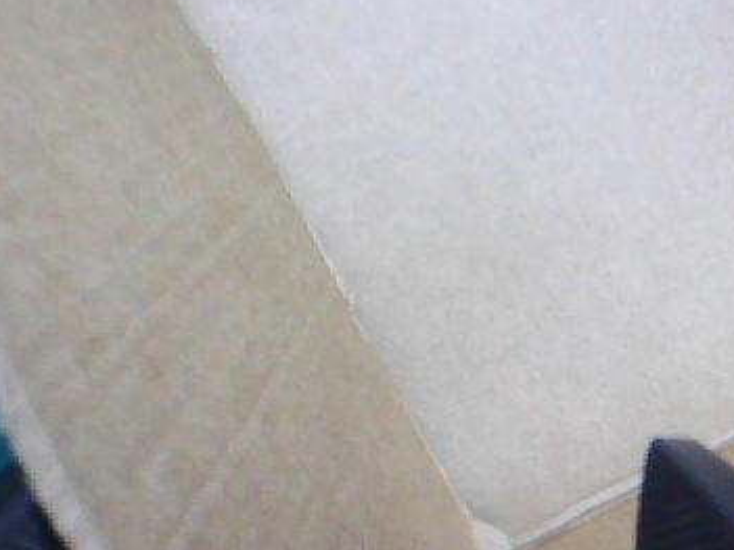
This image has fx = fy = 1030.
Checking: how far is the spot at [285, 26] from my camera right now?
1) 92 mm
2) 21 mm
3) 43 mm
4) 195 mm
4

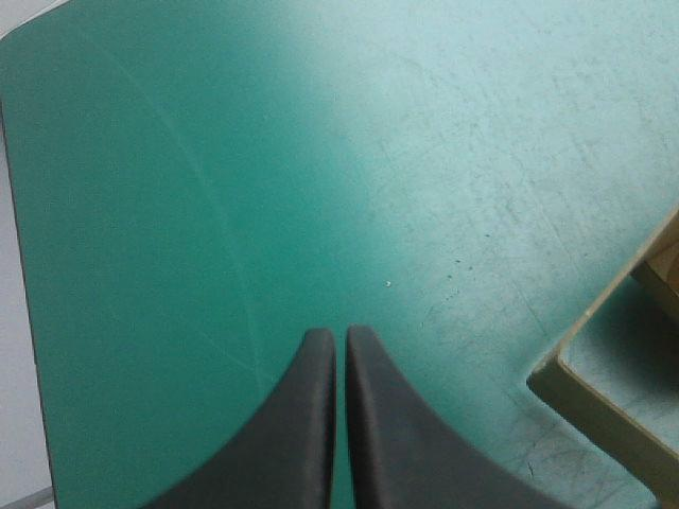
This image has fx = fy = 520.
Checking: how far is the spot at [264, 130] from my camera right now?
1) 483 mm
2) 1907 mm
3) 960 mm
1

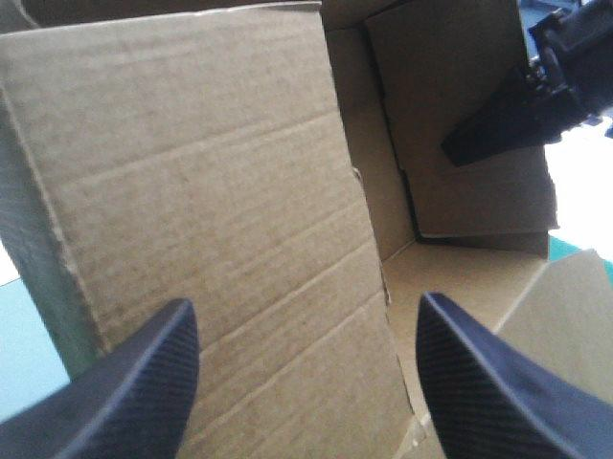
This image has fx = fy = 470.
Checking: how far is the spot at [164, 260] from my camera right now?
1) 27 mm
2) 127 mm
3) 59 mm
2

